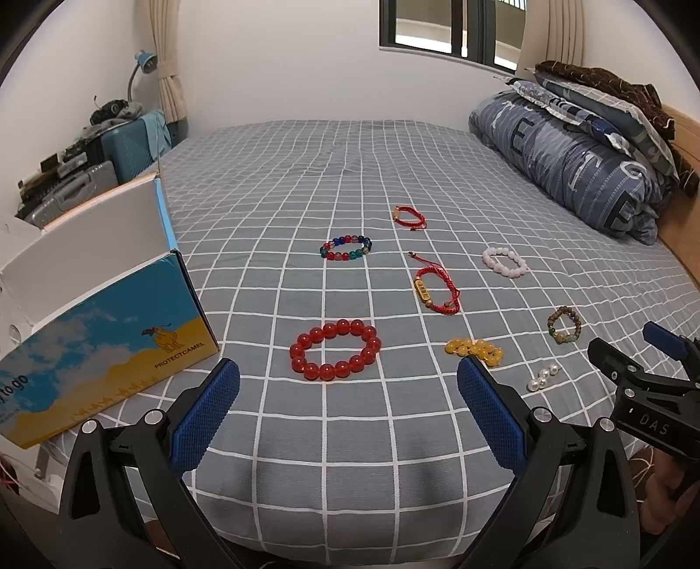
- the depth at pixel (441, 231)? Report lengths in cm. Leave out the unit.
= 41.1
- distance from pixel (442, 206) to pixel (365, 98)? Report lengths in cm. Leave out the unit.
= 85.7
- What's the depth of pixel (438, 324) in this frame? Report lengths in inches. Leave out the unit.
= 10.2
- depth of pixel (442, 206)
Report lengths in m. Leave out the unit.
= 0.501
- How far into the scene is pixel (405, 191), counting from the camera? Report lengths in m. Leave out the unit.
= 0.556
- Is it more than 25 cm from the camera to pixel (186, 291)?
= No
